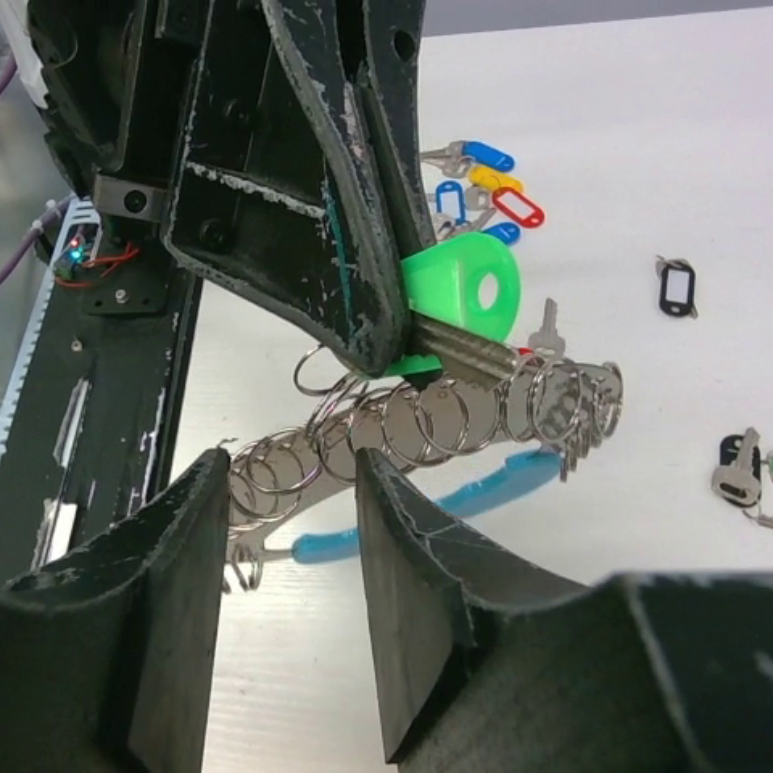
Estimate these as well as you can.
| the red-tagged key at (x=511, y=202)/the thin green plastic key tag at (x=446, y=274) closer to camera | The thin green plastic key tag. |
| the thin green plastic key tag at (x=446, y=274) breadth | 0.022 metres. |
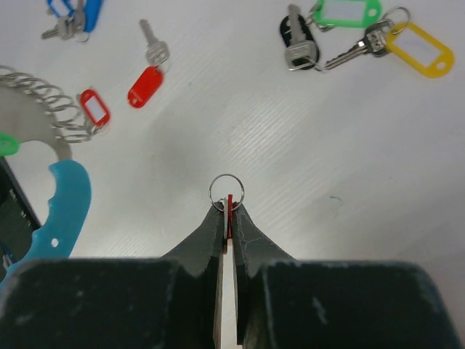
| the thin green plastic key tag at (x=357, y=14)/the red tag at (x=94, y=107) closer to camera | The thin green plastic key tag. |
